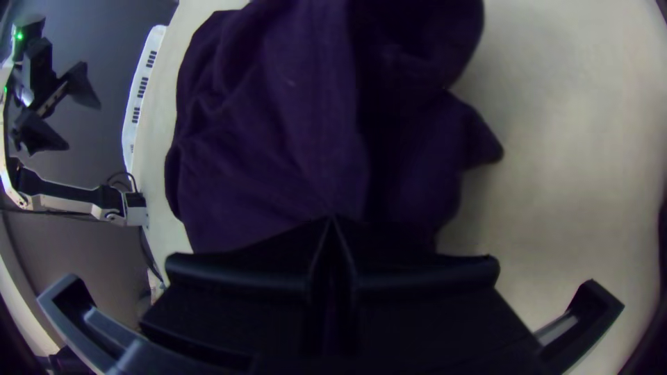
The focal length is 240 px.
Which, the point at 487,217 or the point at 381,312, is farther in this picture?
the point at 487,217

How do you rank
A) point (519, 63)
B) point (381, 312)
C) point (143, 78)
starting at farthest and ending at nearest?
1. point (143, 78)
2. point (519, 63)
3. point (381, 312)

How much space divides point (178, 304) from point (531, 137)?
0.151m

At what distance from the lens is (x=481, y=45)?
0.106m

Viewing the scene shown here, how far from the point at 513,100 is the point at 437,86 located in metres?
0.045

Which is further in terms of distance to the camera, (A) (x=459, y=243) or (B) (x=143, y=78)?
(B) (x=143, y=78)

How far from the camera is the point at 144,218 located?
43.1 centimetres

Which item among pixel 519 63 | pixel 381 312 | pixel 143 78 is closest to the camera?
pixel 381 312

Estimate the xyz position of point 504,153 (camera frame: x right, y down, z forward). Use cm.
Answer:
(8.8, -0.3, 10.0)

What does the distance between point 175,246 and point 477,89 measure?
1.459ft

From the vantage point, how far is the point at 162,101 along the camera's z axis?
38.7 cm

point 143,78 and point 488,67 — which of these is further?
point 143,78

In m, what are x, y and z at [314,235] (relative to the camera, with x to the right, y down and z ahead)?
(-0.006, 0.024, 0.073)

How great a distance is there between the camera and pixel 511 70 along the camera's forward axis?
97mm

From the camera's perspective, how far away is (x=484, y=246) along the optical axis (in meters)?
0.102

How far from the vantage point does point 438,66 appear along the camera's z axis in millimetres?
117

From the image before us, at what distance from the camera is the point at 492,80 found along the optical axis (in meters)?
0.104

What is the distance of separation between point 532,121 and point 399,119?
2.97 inches

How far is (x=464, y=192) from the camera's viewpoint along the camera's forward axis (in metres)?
0.108

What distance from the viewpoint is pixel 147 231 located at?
1.467ft

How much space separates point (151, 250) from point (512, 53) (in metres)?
0.708

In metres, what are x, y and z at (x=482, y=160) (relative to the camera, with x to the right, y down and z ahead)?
(0.076, 0.001, 0.105)

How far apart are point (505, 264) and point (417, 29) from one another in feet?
0.468
